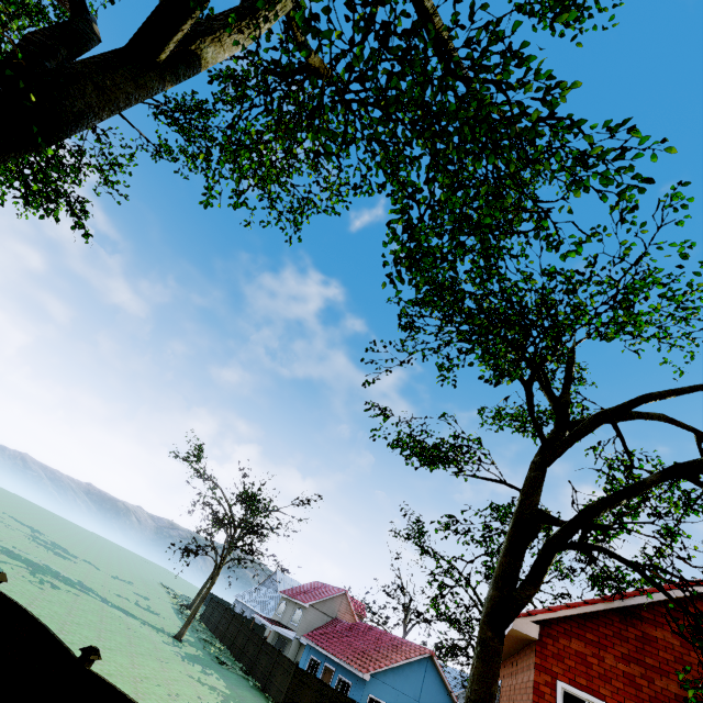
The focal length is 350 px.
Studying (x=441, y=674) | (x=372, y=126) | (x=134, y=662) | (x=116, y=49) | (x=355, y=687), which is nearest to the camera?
(x=116, y=49)

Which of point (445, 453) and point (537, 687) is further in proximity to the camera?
point (445, 453)

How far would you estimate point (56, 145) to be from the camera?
4828 millimetres

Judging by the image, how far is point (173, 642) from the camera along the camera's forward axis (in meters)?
25.5

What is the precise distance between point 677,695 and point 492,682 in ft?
16.5

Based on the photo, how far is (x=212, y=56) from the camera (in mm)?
6473

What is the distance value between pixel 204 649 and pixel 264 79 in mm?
38389

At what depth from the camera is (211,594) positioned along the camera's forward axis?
61.5 m

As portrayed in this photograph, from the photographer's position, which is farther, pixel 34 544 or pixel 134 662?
pixel 34 544

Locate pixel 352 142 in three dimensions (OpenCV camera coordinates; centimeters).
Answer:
(2, -718, 1205)

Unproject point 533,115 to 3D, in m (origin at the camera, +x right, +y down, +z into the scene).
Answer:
(3.45, -4.47, 6.67)

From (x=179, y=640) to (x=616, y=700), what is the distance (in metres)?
30.4

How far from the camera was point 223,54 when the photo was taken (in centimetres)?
665

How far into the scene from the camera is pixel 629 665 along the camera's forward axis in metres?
8.61

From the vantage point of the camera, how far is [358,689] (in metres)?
24.9

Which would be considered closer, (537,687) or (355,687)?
(537,687)

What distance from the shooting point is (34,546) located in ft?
108

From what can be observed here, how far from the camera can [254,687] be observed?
25141 mm

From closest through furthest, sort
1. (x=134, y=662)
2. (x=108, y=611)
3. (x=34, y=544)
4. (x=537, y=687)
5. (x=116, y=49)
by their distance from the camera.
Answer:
(x=116, y=49) < (x=537, y=687) < (x=134, y=662) < (x=108, y=611) < (x=34, y=544)

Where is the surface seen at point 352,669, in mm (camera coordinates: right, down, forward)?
(40, 23183, 25625)

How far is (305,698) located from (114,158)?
127 feet

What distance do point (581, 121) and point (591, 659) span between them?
40.2 ft

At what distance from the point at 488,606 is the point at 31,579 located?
87.7ft
